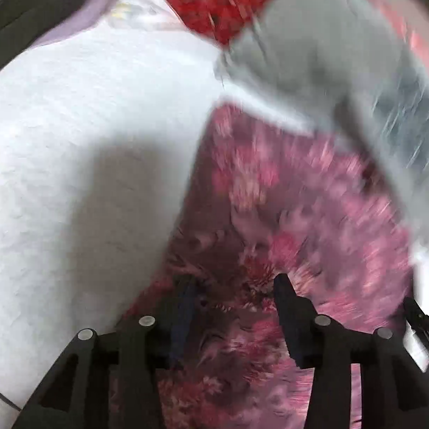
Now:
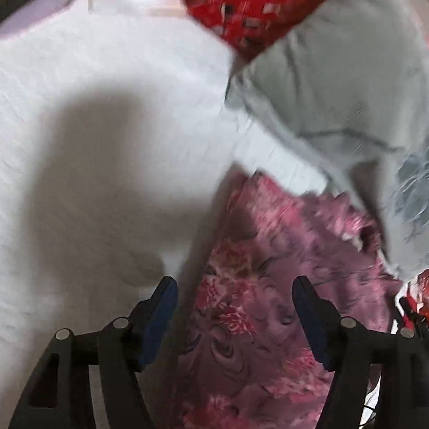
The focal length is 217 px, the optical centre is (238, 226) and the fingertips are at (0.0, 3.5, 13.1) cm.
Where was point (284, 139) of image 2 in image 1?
[266, 97]
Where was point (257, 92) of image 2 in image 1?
[237, 63]
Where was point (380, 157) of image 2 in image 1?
[350, 95]
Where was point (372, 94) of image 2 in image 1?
[323, 46]
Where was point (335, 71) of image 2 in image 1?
[289, 36]
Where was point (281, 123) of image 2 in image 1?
[260, 83]
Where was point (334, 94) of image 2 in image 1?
[293, 51]
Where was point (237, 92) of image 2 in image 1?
[223, 68]
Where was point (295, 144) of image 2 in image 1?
[276, 98]
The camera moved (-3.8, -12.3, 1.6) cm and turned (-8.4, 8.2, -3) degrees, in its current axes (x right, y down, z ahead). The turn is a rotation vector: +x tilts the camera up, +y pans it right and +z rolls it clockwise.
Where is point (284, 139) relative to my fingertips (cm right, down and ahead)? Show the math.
In image 1: (266, 97)
Lens distortion: too large to triangulate
Depth by eye ≈ 23.0 cm
Right of the camera ≈ 5.3 cm
Down from the camera ≈ -9.9 cm
From the fingertips = (right, down, depth) - fingertips = (5.3, -9.9, 23.0) - (0.0, 3.5, 13.1) = (5.3, -13.4, 9.9) cm
Would the fingertips close on that exact spot? no
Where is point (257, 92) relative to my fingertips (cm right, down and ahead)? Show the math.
In image 1: (237, 63)
Lens distortion: too large to triangulate
Depth by eye ≈ 20.4 cm
Right of the camera ≈ 2.1 cm
Down from the camera ≈ -14.7 cm
From the fingertips = (right, down, depth) - fingertips = (2.1, -14.7, 20.4) - (0.0, 3.5, 13.1) = (2.1, -18.2, 7.3) cm
Would the fingertips close on that exact spot? no
